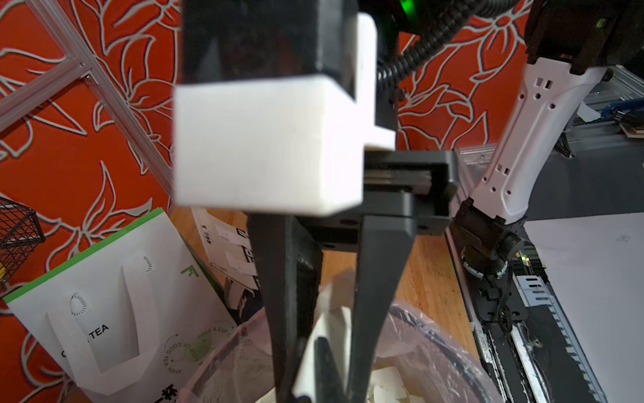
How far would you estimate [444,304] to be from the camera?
499 millimetres

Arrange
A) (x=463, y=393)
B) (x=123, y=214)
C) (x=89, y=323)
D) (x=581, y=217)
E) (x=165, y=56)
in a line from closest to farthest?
(x=463, y=393)
(x=89, y=323)
(x=581, y=217)
(x=165, y=56)
(x=123, y=214)

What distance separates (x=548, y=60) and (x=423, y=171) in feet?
1.025

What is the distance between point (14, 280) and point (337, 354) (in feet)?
2.149

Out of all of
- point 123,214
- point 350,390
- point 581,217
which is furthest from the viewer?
point 123,214

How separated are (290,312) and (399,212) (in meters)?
0.056

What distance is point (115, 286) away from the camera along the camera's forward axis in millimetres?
374

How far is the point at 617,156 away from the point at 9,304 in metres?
1.049

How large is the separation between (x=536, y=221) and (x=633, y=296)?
0.527 feet

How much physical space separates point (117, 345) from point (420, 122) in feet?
2.299

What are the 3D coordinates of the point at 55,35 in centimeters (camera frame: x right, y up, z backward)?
(-54.9, 32.0, -55.8)

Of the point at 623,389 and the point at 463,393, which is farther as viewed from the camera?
the point at 623,389

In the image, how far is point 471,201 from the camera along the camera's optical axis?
441 millimetres

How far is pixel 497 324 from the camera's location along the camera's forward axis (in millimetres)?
465

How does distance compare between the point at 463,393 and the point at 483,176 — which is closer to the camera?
the point at 463,393

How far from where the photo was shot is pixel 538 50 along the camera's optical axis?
32.1 centimetres

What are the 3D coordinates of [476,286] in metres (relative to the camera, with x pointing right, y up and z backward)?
(0.262, -0.133, -0.503)

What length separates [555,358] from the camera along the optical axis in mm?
420

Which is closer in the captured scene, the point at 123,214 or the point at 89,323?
the point at 89,323

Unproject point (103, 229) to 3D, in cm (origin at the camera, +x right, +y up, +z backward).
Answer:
(-50.5, -6.0, -64.6)

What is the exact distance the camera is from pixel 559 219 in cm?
55.6

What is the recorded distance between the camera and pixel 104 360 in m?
0.377

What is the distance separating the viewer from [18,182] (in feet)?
1.621
